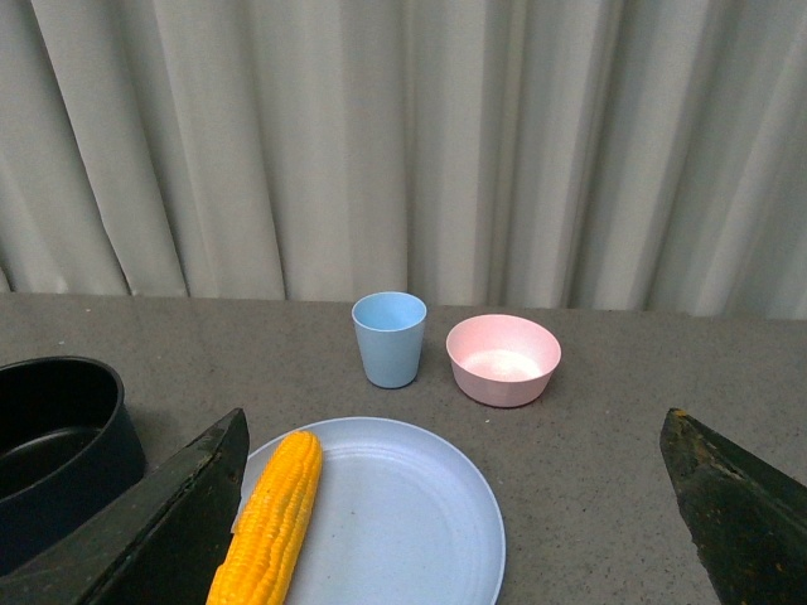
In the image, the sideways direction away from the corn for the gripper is right.
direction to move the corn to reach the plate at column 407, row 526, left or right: right
